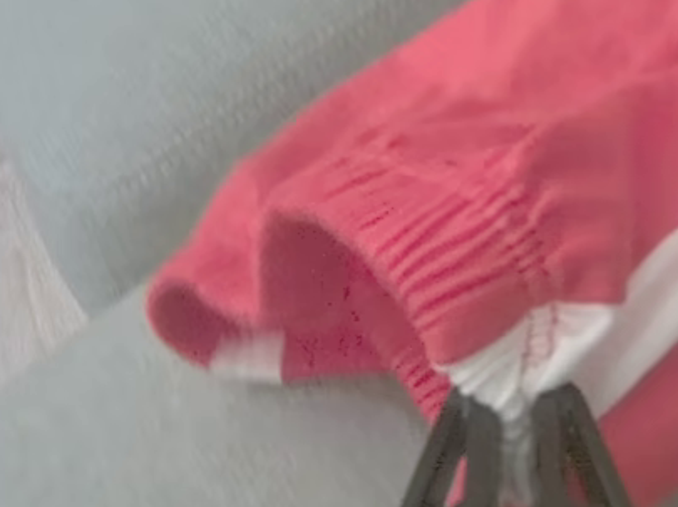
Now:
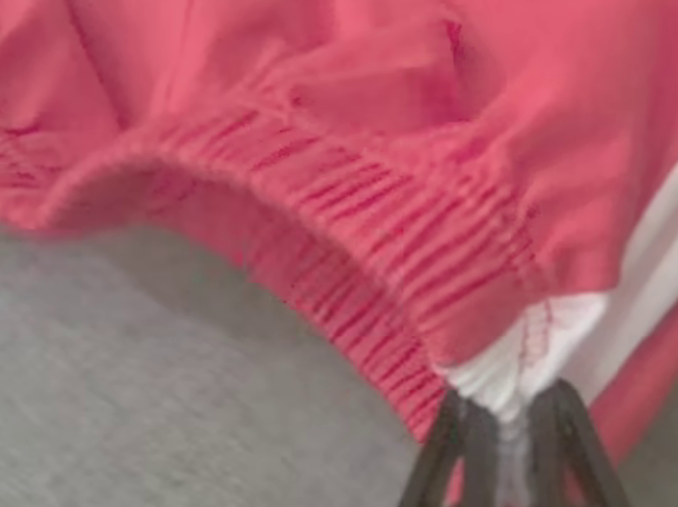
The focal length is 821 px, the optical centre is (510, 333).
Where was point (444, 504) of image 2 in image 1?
on the gripper
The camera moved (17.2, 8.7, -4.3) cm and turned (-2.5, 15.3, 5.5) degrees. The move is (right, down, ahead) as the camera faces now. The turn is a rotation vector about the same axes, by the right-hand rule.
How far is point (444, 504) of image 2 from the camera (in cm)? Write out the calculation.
Match in image 1: it moves with the camera, so can't triangulate
Estimated depth ≈ 8.4 cm
